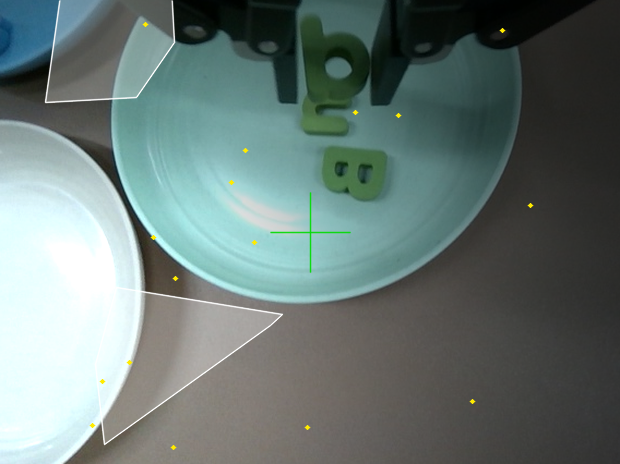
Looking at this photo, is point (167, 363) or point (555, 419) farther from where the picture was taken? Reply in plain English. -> Between point (167, 363) and point (555, 419), the one lying at greater depth is point (167, 363).
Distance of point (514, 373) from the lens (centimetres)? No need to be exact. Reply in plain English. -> The camera depth at point (514, 373) is 20 cm.
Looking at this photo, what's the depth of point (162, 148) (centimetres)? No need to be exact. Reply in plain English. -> The range from the camera to point (162, 148) is 23 cm.
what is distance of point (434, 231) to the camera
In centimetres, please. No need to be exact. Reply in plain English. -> Point (434, 231) sits 19 cm from the camera.
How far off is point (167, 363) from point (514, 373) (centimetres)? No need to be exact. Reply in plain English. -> The distance separating point (514, 373) and point (167, 363) is roughly 18 cm.
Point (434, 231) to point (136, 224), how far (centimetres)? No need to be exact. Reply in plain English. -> A string stretched from point (434, 231) to point (136, 224) would measure 16 cm.
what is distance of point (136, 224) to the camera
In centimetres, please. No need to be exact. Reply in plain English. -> Relative to the camera, point (136, 224) sits at a depth of 24 cm.
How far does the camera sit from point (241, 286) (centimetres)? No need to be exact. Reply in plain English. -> Point (241, 286) has a depth from the camera of 20 cm.
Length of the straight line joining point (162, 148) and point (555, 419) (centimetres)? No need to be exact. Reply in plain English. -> The distance from point (162, 148) to point (555, 419) is 24 cm.
